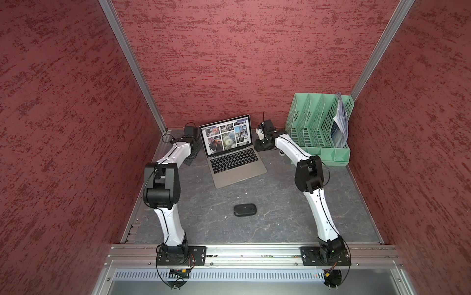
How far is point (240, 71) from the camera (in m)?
0.940
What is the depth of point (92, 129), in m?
0.669
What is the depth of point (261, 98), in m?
1.073
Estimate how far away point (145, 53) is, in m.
0.875
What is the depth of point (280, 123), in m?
1.234
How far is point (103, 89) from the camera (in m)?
0.718
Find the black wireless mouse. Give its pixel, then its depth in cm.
(242, 209), 86.8 cm
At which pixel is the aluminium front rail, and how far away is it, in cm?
(228, 257), 77.1 cm
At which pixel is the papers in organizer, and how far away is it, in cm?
(339, 130), 96.2 cm
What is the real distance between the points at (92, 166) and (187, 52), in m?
0.640
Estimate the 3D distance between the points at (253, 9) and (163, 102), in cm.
70.7
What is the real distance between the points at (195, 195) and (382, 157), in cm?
94.3
